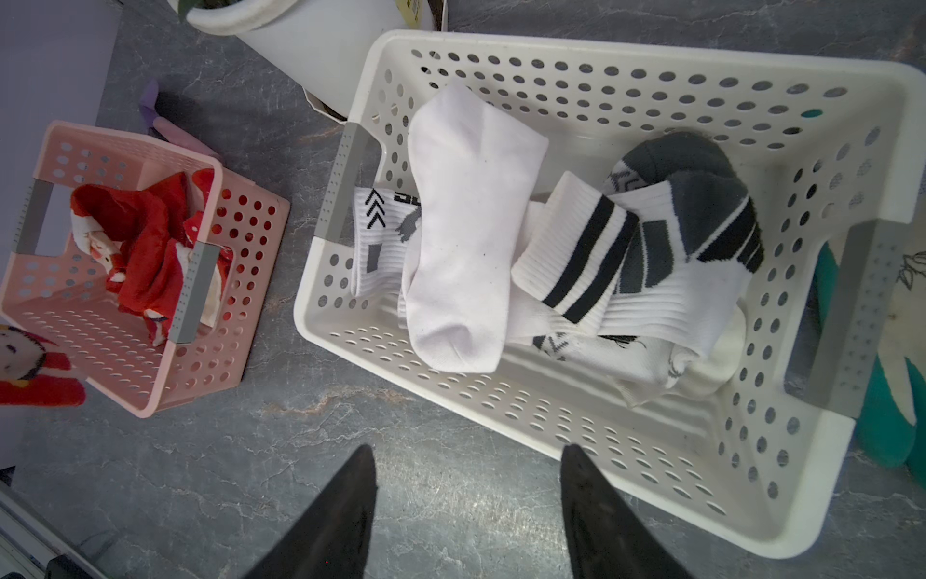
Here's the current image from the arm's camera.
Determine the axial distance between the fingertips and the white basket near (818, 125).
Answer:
About 13.0 cm.
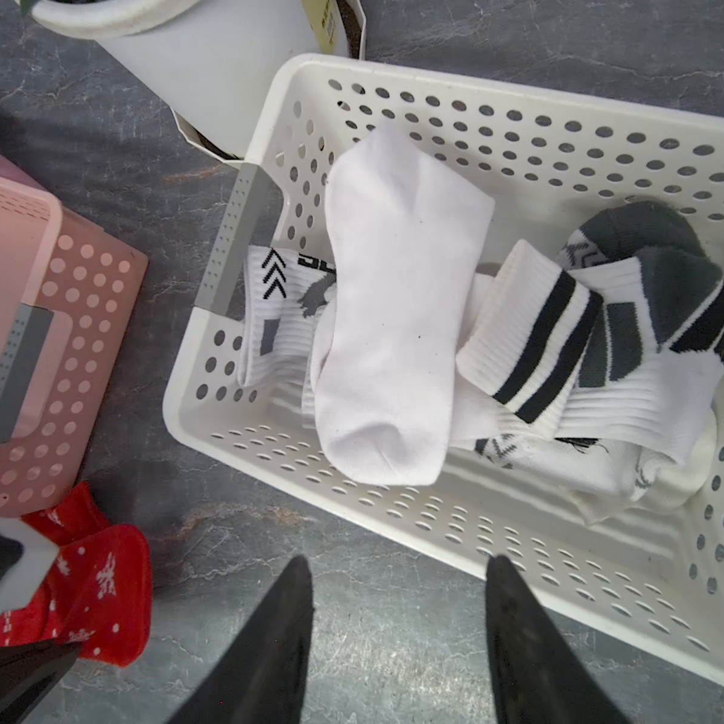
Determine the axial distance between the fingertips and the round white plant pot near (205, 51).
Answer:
About 18.6 cm.
